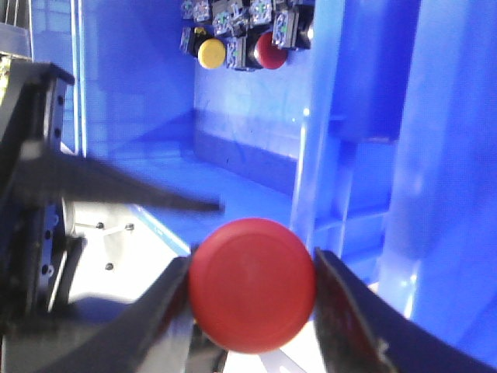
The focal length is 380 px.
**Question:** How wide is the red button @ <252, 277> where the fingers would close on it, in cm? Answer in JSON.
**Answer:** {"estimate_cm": 3.5}

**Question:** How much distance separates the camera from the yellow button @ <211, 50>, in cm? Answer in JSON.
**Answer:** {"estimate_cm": 47.3}

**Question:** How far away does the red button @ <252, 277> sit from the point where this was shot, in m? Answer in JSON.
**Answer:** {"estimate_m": 0.104}

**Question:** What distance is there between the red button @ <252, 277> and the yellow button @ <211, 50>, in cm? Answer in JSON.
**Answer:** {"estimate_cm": 41.6}

